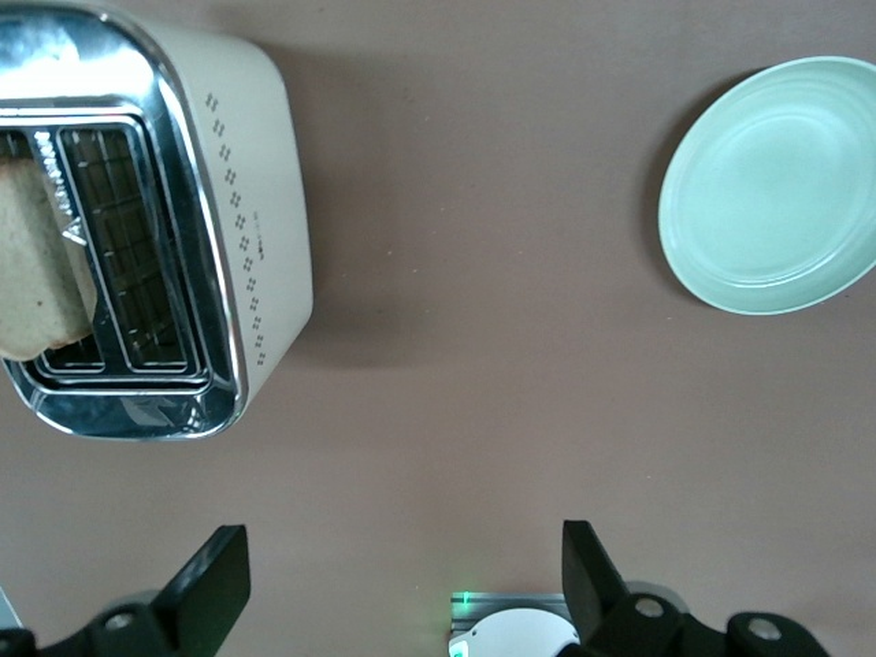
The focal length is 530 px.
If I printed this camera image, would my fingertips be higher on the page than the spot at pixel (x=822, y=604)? Yes.
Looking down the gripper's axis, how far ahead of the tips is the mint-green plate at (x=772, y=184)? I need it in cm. Something like 28.1 cm.
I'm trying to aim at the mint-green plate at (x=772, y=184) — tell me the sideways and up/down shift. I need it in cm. Move 27.9 cm right and 16.1 cm up.
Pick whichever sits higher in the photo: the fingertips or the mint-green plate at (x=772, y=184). In the photo, the mint-green plate at (x=772, y=184) appears higher than the fingertips.
